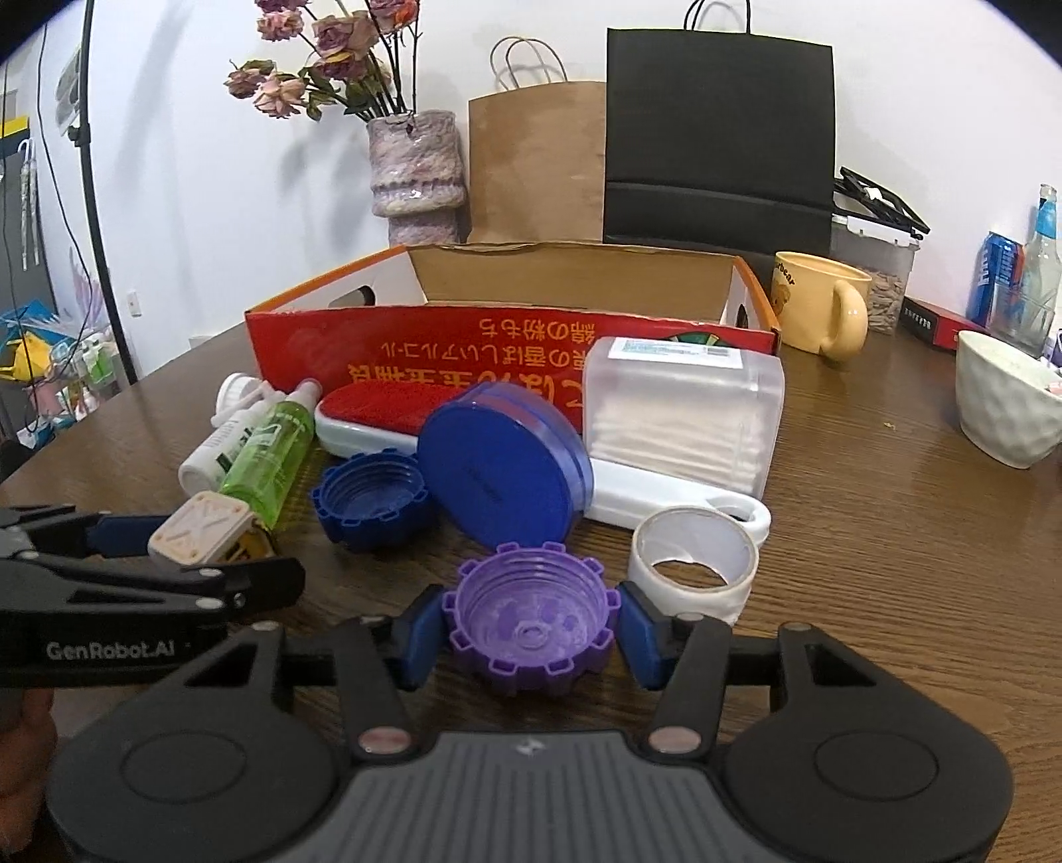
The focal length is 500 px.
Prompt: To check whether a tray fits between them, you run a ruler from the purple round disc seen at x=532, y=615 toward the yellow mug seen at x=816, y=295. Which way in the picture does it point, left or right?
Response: right

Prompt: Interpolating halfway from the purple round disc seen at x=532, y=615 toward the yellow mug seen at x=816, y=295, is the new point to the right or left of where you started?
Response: right

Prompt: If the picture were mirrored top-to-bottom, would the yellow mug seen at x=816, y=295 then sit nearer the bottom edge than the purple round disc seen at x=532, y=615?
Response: yes

